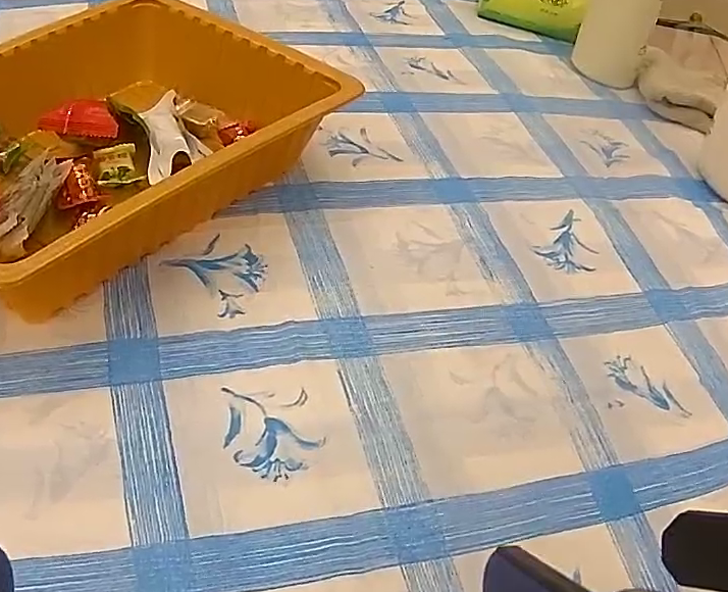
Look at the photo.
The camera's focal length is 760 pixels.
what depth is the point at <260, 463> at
13.4 inches
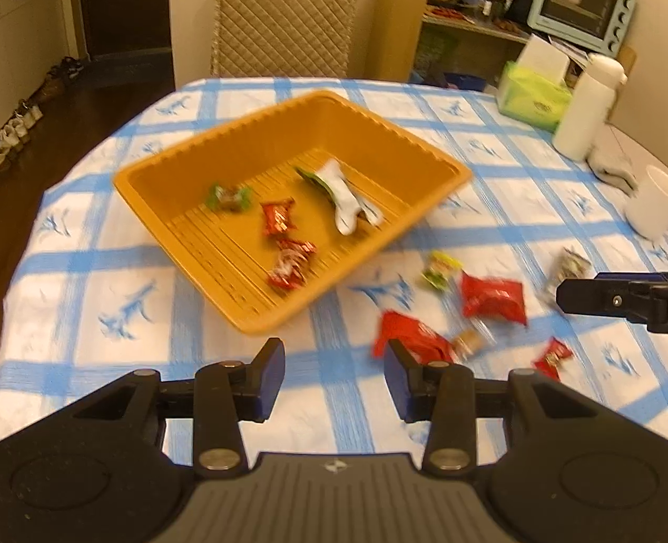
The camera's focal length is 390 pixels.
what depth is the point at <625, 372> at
11.9 inches
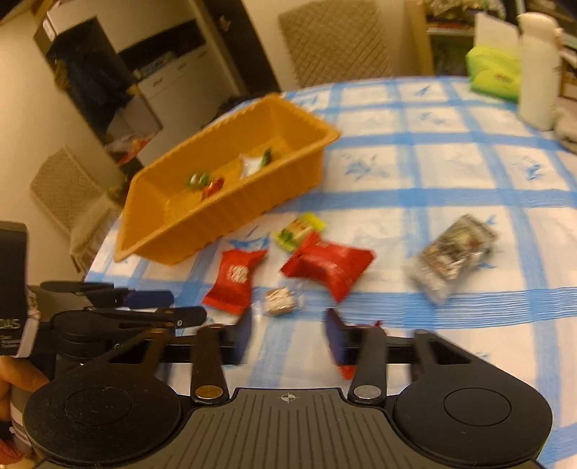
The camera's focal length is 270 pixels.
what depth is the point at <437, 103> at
13.7 inches
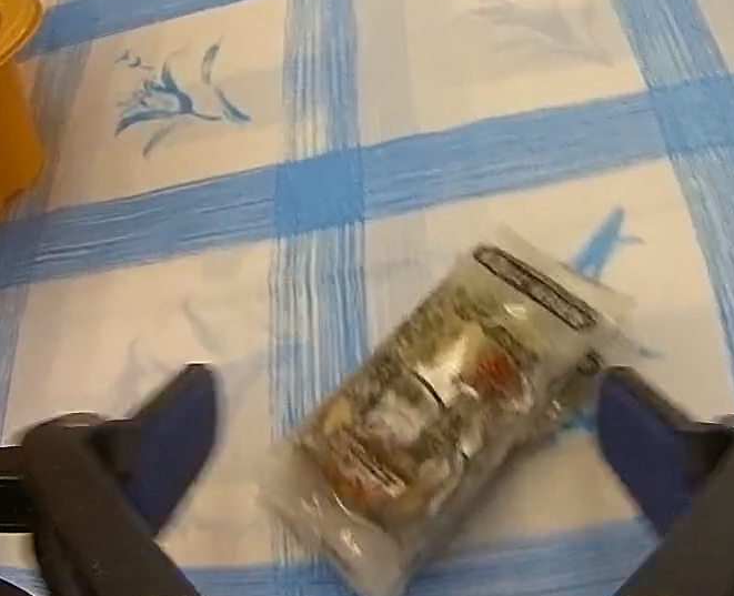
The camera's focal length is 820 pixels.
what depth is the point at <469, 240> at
8.5 inches
